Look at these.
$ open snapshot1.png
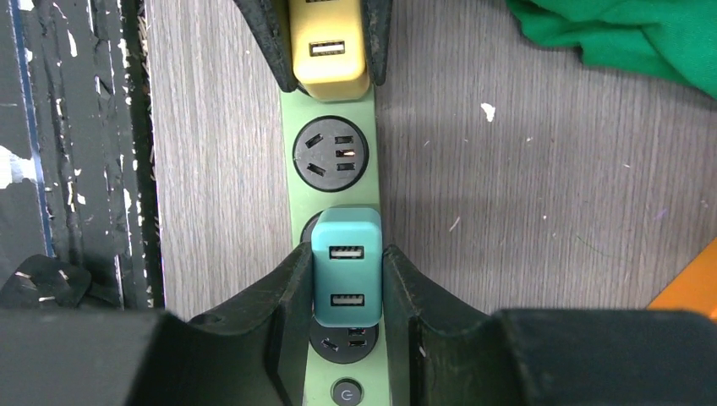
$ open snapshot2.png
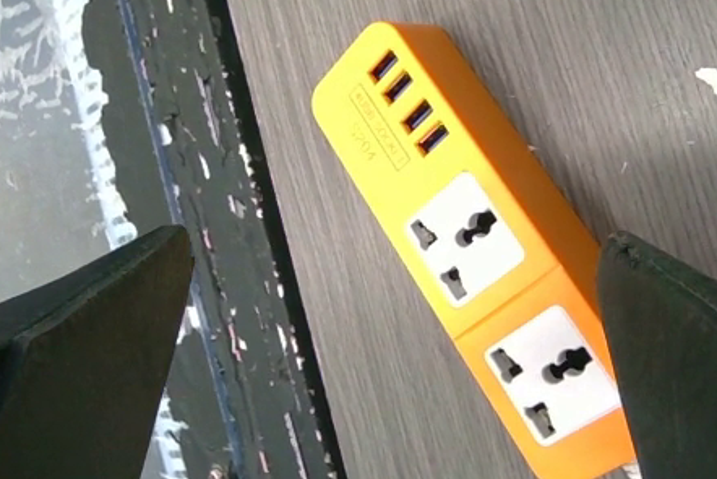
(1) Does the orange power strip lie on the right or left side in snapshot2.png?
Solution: right
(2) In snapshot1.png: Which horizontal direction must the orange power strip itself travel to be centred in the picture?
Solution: left
